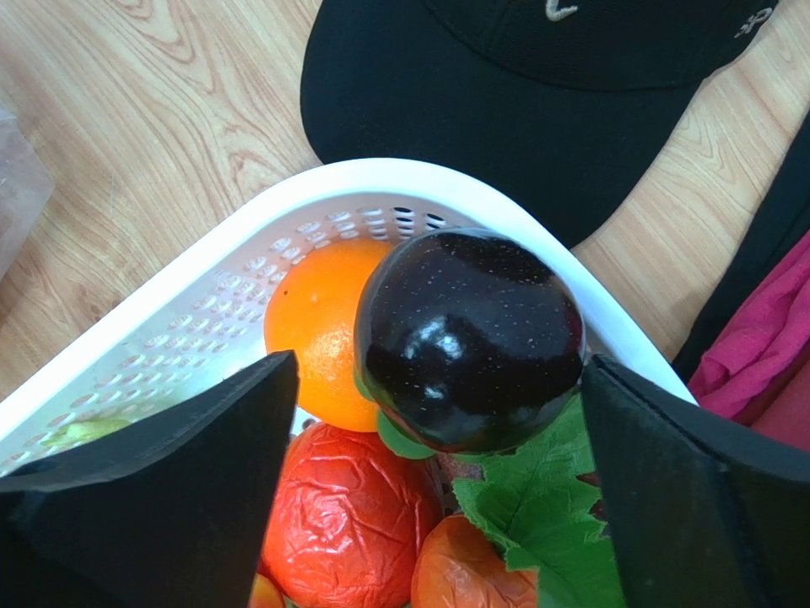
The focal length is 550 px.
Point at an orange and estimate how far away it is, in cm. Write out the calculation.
Pixel: (310, 317)
Endpoints: (317, 418), (332, 243)
Span in pixels = √((332 - 317)² + (418 - 243)²) = 176 px
Physical span ≈ 6.4 cm
Depth = focal length · physical span / span in pixels = 550 · 6.4 / 176 = 20.0 cm
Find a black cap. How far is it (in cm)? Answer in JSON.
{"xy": [513, 89], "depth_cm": 22.0}
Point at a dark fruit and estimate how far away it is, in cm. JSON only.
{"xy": [470, 335], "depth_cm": 12.7}
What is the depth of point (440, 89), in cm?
22.6
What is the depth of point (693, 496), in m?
0.08
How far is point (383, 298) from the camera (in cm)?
13.8
